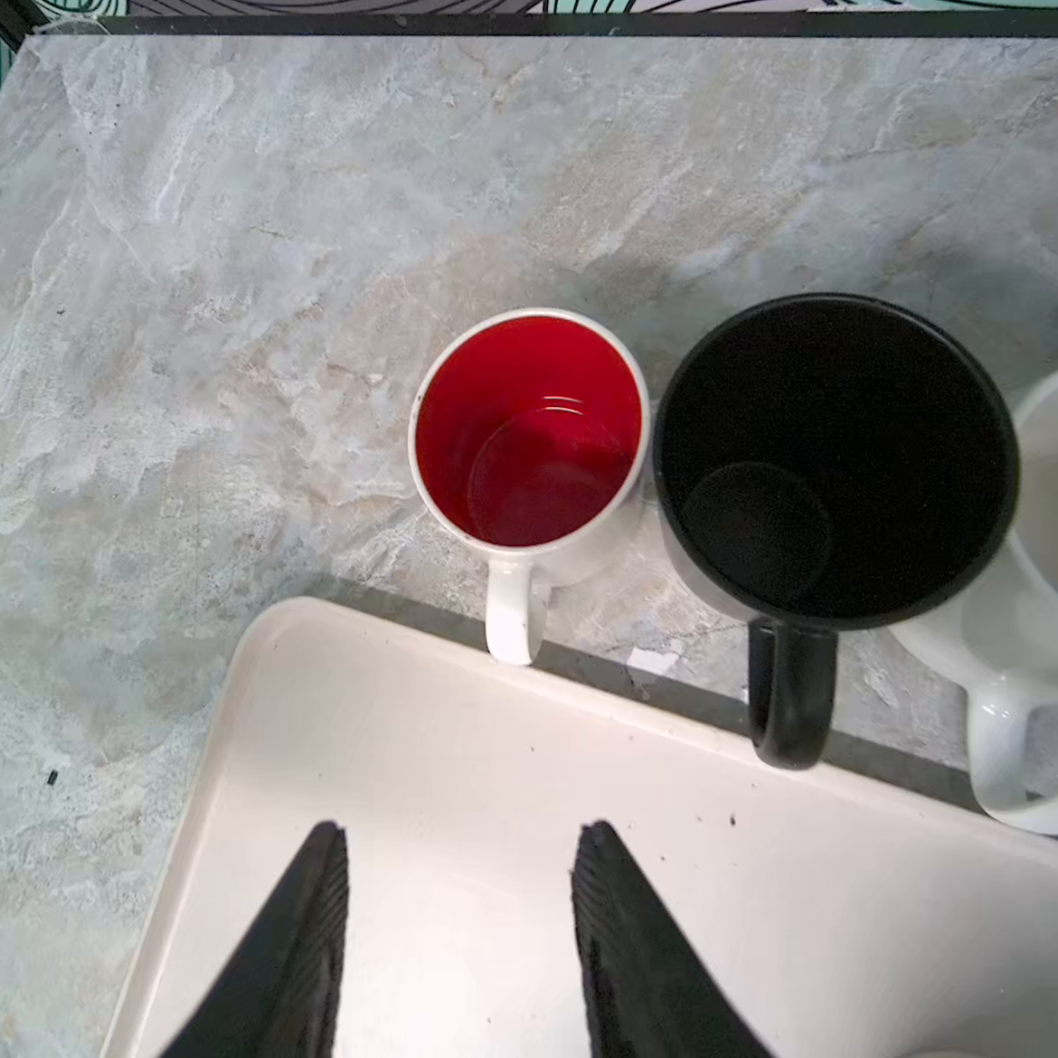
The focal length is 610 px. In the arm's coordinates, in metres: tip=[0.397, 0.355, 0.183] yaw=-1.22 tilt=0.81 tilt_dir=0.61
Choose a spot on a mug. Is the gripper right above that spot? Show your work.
Mug: pixel (532, 404)
Where the gripper would land: (556, 767)
Offset right in the image: about -0.001 m
Offset up in the image: about 0.141 m
Image right, in the arm's axes = (cos(yaw), sin(yaw)) = (cos(-1.22), sin(-1.22)) = (0.344, -0.939)
Image up, in the arm's axes = (-sin(yaw), cos(yaw)) = (0.939, 0.344)
Move = offset right * image right + offset up * image up = -0.001 * (0.344, -0.939) + 0.141 * (0.939, 0.344) = (0.132, 0.049) m
Target = tip + move = (0.397, 0.355) + (0.132, 0.049) = (0.529, 0.404) m
Length of the move = sqrt(0.132^2 + 0.049^2) = 0.141 m
Lined up (within 0.02 m)? 0.141 >= 0.02, so no
